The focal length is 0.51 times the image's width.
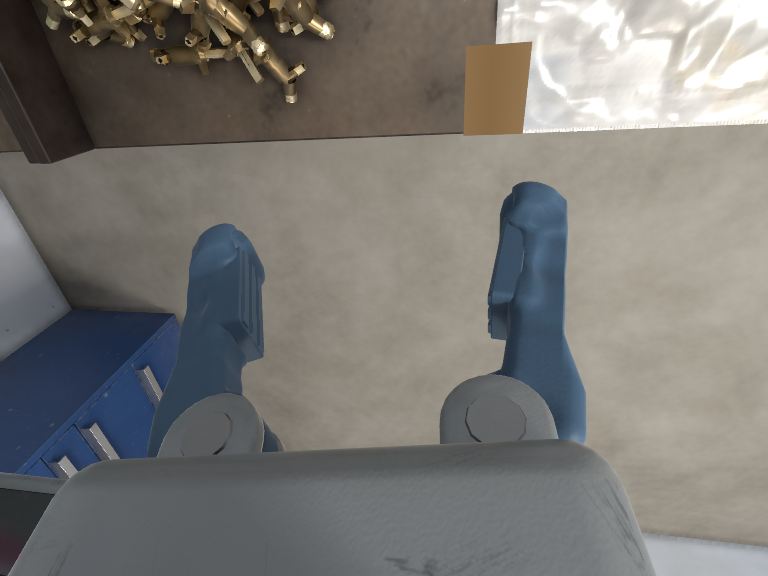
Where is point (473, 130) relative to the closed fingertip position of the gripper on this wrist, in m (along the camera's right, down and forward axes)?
(0.073, -0.107, 0.195)

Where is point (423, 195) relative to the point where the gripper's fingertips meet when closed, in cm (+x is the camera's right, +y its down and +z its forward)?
(11.5, -24.4, 101.4)

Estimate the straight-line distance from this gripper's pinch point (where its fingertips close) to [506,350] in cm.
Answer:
5.9

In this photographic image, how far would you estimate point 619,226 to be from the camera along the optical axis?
1.097 meters

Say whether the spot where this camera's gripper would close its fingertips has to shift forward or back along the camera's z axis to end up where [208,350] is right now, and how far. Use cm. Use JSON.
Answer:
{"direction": "back", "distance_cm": 3.2}

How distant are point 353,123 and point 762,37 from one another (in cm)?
27.8

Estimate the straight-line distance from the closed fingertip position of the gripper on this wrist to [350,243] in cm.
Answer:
114.5

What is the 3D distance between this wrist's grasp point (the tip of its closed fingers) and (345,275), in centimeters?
120.8

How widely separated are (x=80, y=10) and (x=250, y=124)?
124 millimetres

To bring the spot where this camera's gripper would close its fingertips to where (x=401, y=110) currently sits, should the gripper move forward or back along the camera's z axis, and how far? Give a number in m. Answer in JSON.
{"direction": "forward", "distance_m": 0.195}

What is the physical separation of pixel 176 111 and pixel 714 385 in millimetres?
1672

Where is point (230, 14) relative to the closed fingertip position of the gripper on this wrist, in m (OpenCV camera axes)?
(-0.094, -0.157, 0.133)

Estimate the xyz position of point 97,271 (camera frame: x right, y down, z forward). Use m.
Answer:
(-1.057, -0.061, 1.486)

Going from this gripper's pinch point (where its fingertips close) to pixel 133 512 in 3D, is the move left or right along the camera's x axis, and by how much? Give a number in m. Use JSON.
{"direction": "left", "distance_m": 0.027}

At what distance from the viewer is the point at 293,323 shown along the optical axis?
147.2 cm

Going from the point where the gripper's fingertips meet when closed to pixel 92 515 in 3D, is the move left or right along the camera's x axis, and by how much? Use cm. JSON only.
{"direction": "left", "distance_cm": 3.3}

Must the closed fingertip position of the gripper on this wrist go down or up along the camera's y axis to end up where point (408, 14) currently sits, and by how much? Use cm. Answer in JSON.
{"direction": "up", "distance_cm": 17.6}

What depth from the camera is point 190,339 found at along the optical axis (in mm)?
93

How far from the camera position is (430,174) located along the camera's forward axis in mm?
1101

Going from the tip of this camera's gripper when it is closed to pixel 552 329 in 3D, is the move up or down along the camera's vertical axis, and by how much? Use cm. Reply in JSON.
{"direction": "down", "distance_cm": 2.5}
